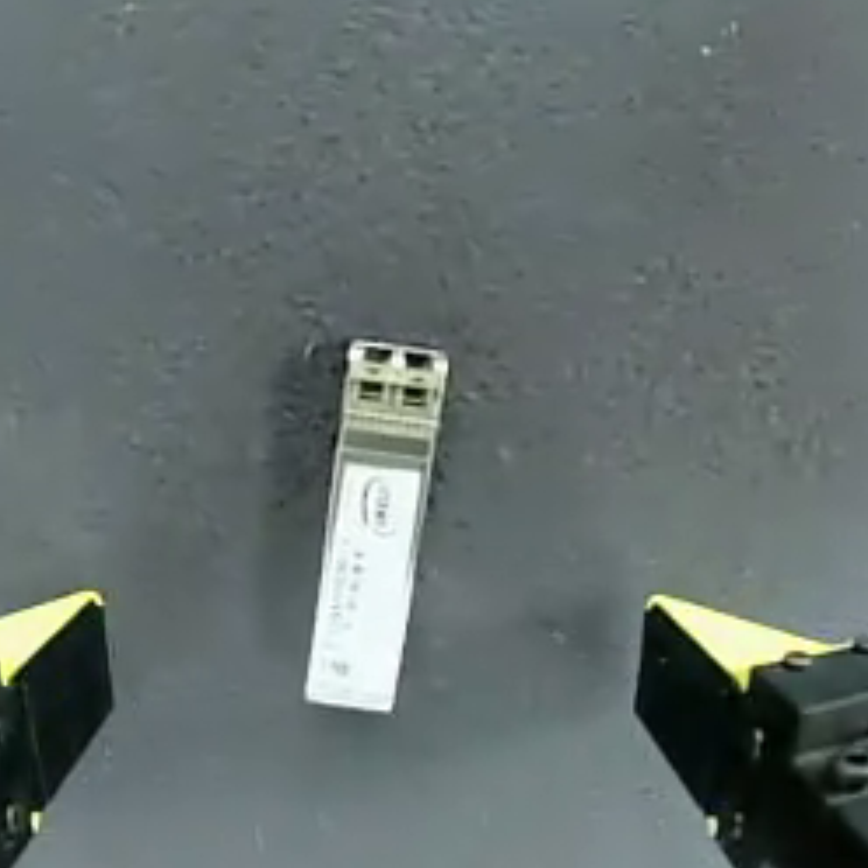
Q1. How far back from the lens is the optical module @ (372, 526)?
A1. Around 0.103 meters

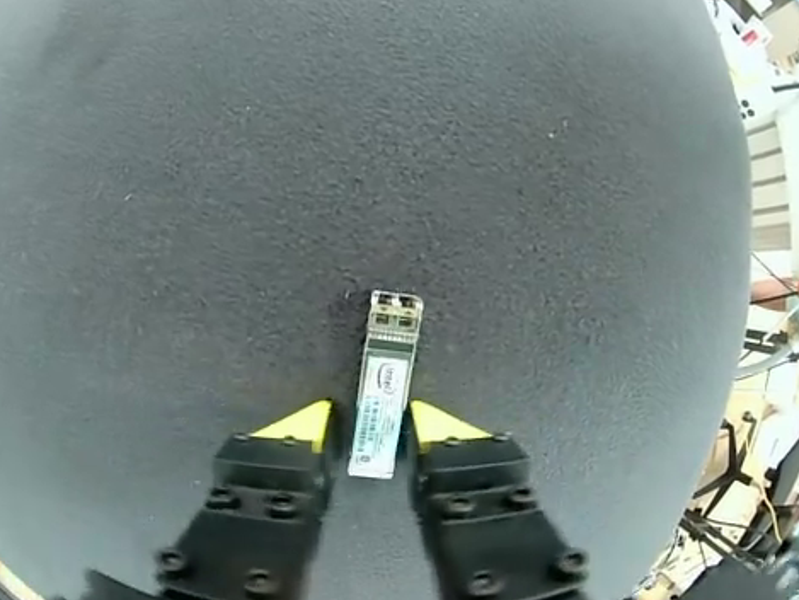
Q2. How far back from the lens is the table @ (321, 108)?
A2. Around 0.103 meters

